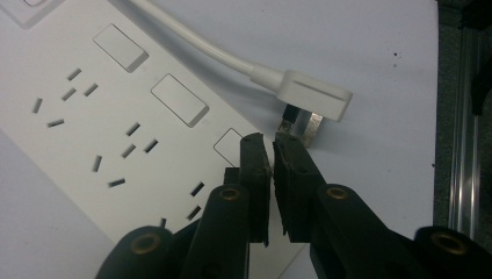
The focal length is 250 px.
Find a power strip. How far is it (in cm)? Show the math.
Pixel: (109, 109)
Edges: (45, 171), (157, 45)
Span in the image = √((157 - 45)² + (171 - 45)²) = 169 px
True span ≈ 8.3 cm
Depth = focal length × true span / span in the image = 250 × 8.3 / 169 = 12.3 cm
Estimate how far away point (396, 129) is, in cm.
15.8
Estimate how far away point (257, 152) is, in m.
0.088
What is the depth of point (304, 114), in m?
0.143
